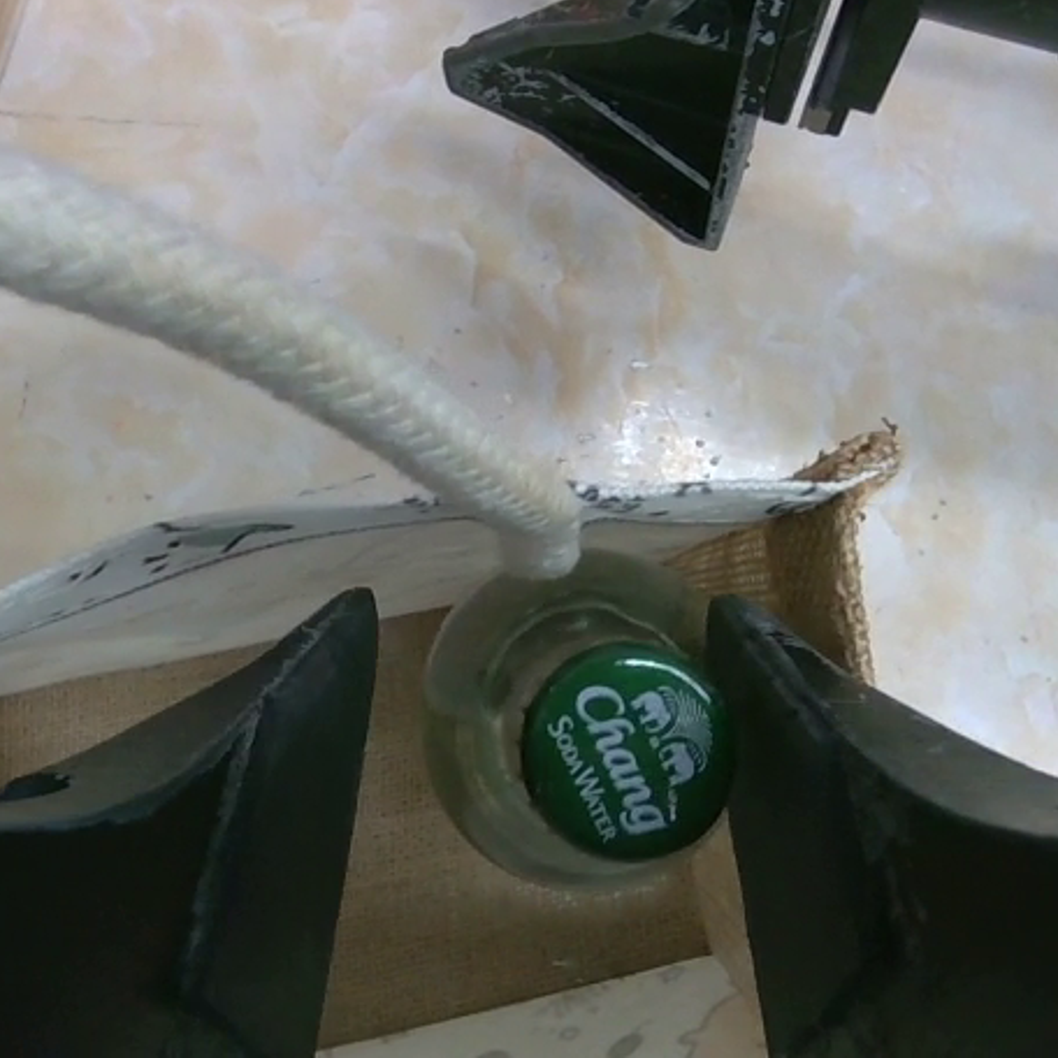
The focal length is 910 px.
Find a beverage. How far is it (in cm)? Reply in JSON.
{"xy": [578, 732], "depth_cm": 10.9}
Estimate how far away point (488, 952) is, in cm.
26.2
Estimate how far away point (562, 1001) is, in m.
0.256
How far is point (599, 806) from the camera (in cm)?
10.9
